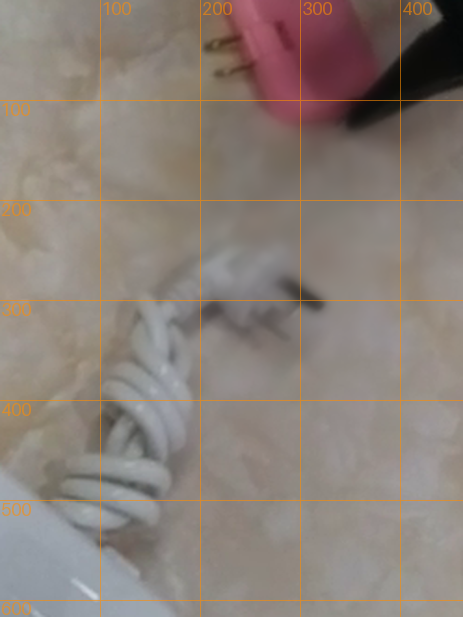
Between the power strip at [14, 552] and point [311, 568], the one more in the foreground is the power strip at [14, 552].
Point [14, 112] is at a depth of 32.6cm.
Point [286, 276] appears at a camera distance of 33.6cm.
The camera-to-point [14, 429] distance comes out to 29.1cm.
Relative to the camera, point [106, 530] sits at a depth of 26.9cm.
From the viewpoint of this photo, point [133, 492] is 26.8cm away.
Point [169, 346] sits 31.0cm from the camera.
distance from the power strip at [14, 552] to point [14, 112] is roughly 15.7cm
